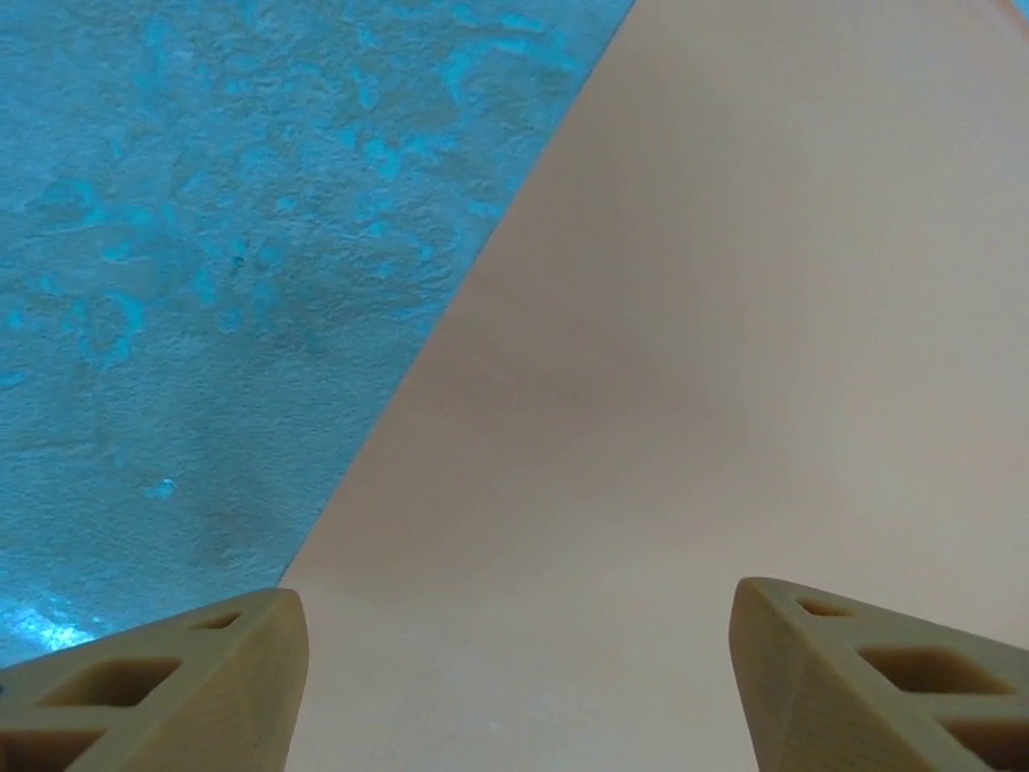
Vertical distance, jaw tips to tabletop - 2.6 cm
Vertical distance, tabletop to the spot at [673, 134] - 0.0 cm
